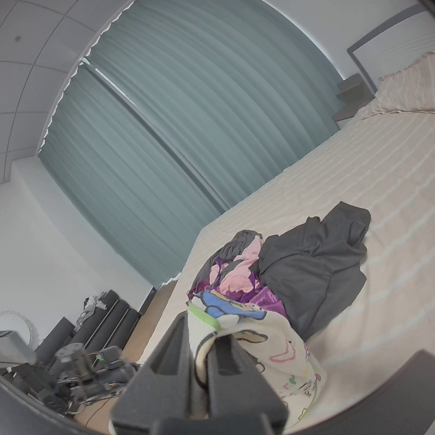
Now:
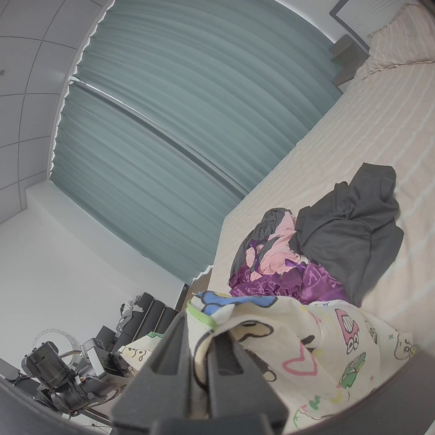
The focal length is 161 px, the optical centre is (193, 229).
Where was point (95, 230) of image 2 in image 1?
[72, 217]
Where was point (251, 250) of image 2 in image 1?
[216, 267]
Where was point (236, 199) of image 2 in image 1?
[216, 213]
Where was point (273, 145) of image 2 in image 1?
[261, 167]
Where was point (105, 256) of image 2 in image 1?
[77, 246]
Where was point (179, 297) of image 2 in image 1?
[145, 300]
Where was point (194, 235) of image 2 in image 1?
[170, 240]
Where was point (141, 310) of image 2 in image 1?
[104, 308]
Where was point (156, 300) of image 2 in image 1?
[121, 299]
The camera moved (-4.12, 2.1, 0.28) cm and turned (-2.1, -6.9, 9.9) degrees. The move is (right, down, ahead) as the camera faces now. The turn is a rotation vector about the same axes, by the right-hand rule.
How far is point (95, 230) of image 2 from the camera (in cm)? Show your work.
In image 1: (72, 217)
Lens distortion: too large to triangulate
Depth by eye ≈ 208.3 cm
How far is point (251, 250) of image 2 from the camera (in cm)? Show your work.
In image 1: (216, 267)
Lens distortion: small
With the camera's turn undone = (216, 267) rotated by (2.1, 6.9, -9.9) degrees = (242, 256)
Disparity in x = 242 - 251 = -9 px, too small to triangulate
Depth by eye ≈ 61.4 cm
